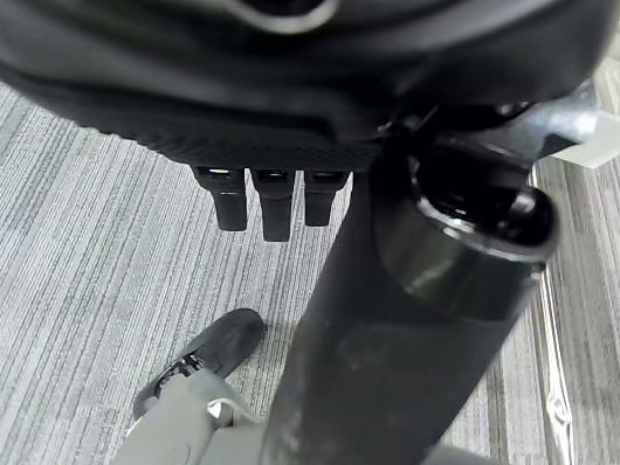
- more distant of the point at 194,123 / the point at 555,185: the point at 555,185
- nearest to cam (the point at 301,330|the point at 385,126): the point at 385,126
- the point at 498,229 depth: 0.061 m
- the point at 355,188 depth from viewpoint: 0.076 m
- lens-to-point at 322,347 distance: 0.080 m
